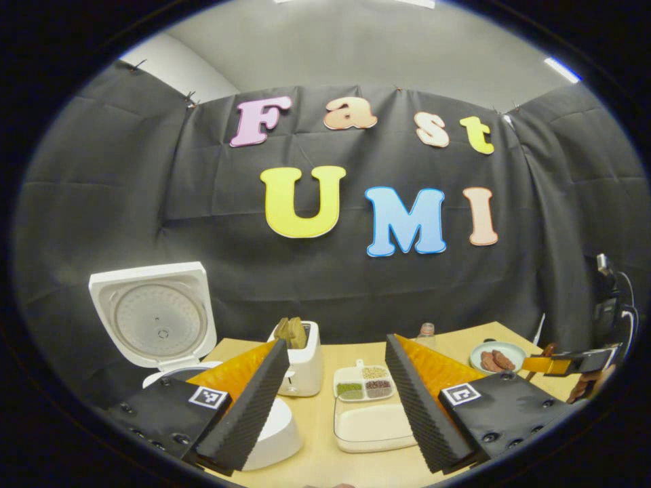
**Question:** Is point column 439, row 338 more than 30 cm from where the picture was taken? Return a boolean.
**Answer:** true

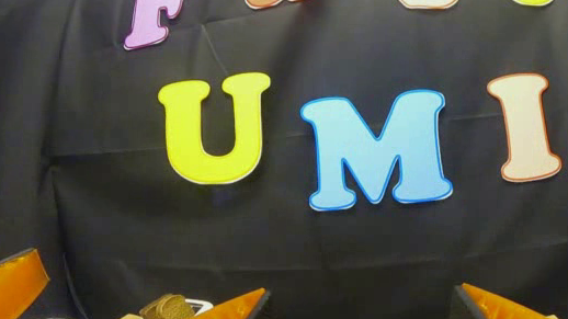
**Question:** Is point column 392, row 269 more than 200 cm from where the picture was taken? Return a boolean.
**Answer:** false

